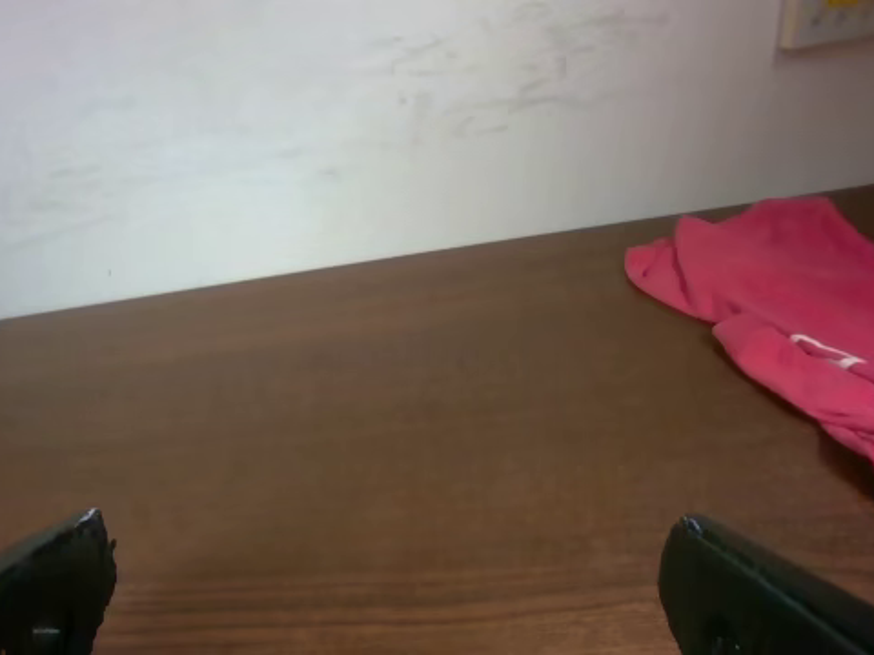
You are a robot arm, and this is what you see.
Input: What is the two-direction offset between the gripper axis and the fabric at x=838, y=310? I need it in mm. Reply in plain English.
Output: The in-plane displacement from the gripper axis to the fabric at x=838, y=310 amounts to 303mm right and 84mm down.
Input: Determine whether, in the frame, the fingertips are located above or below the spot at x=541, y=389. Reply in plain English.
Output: The fingertips appear below the spot at x=541, y=389 in the frame.
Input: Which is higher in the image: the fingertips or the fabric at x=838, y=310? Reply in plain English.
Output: The fabric at x=838, y=310 is higher in the image.
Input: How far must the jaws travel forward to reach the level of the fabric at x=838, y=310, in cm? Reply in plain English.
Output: To be level with the fabric at x=838, y=310, the gripper must still advance 29cm.
